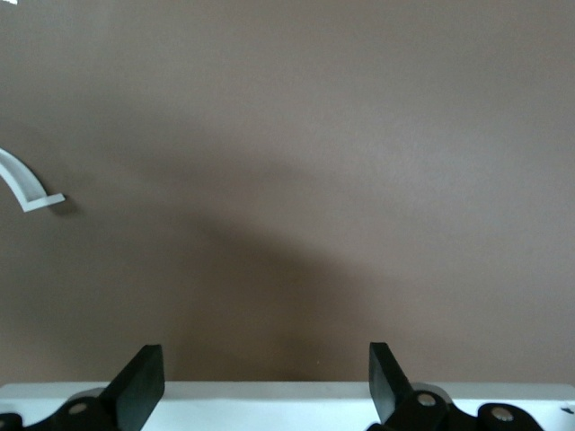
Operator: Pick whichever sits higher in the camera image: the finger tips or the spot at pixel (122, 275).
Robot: In the camera image, the spot at pixel (122, 275) appears higher than the finger tips.
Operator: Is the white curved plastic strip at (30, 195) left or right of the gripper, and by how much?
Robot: 23.6 cm left or so.
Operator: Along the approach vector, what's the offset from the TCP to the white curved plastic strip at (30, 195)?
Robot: The white curved plastic strip at (30, 195) is 16.9 cm ahead.
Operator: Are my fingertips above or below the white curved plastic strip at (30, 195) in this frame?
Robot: In the frame, the fingertips are below the white curved plastic strip at (30, 195).
